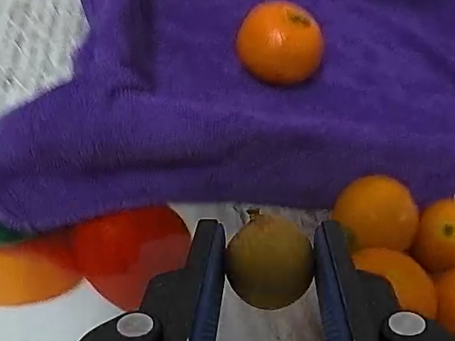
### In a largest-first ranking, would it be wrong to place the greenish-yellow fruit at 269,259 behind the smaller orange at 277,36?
no

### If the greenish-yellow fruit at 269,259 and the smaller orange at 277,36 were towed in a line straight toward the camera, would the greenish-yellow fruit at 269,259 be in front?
yes

